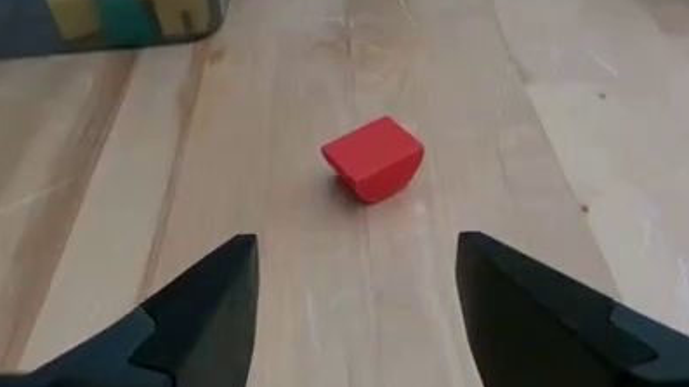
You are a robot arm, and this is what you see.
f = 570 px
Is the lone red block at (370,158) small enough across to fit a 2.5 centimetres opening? No
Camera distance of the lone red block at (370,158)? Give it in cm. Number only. 25.4
